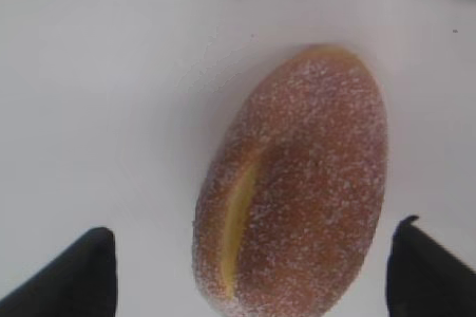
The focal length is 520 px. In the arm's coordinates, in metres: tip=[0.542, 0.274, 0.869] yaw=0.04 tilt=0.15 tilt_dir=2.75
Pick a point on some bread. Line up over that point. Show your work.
Bread: at (289, 204)
Where the gripper would land: (270, 186)
Error right in the picture ≈ 0.006 m
Error up in the picture ≈ -0.004 m
Picture right, in the arm's axes = (cos(yaw), sin(yaw)) = (cos(0.04), sin(0.04)) = (0.999, 0.040)
Picture up, in the arm's axes = (-sin(yaw), cos(yaw)) = (-0.040, 0.999)
Move = error right × picture right + error up × picture up = 0.006 × (0.999, 0.040) + (-0.004) × (-0.040, 0.999) = (0.006, -0.004) m
New position = tip + move = (0.542, 0.274) + (0.006, -0.004) = (0.548, 0.270) m
Length of the move = √(0.006² + (-0.004)²) = 0.007 m
Lined up to begin with (within 0.02 m)? 0.007 < 0.02, so yes
